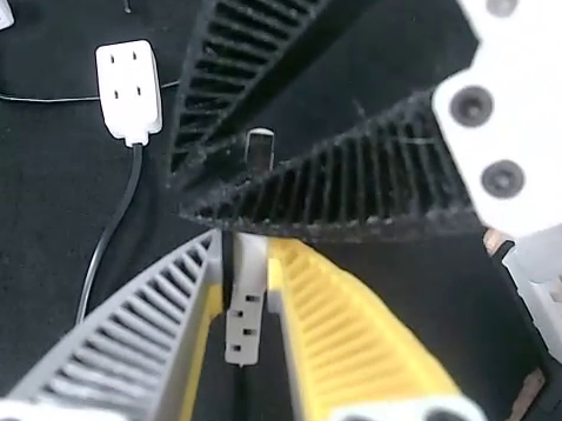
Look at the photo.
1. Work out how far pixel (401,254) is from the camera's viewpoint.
That's 29.8 centimeters.
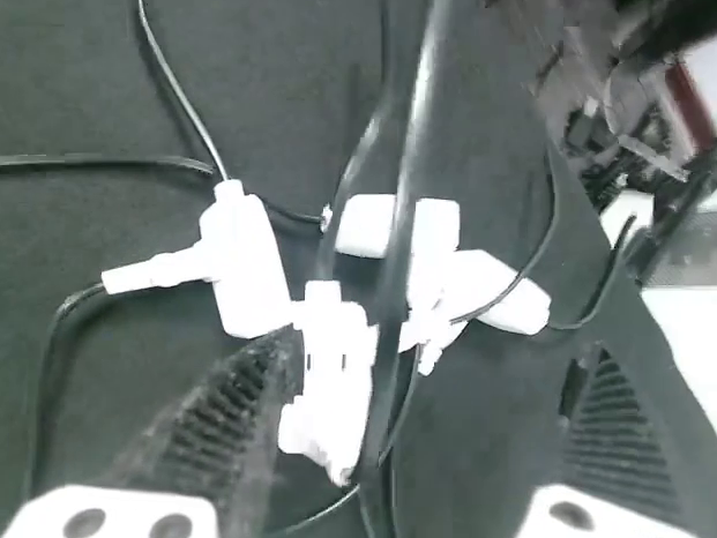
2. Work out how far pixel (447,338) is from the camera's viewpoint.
That's 24.1 centimeters.
